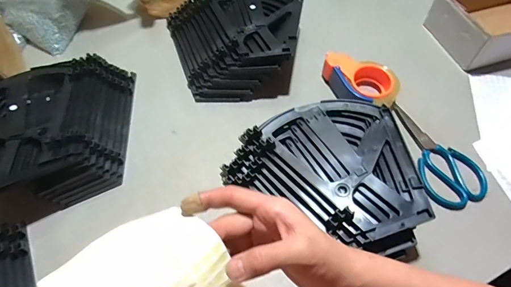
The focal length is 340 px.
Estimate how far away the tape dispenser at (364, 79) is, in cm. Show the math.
Edge pixels: (323, 65), (398, 91)
Actual size parallel to the image plane ≈ 15.6 cm
Size in pixels = sqrt((398 - 323)^2 + (91 - 65)^2) = 79 px
Distance from the camera = focal length * actual size / size in pixels = 340 * 15.6 / 79 = 67.1 cm
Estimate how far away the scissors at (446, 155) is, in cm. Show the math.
Edge pixels: (390, 107), (487, 180)
Actual size parallel to the image plane ≈ 21.4 cm
Size in pixels = sqrt((487 - 390)^2 + (180 - 107)^2) = 121 px
Distance from the camera = focal length * actual size / size in pixels = 340 * 21.4 / 121 = 60.1 cm
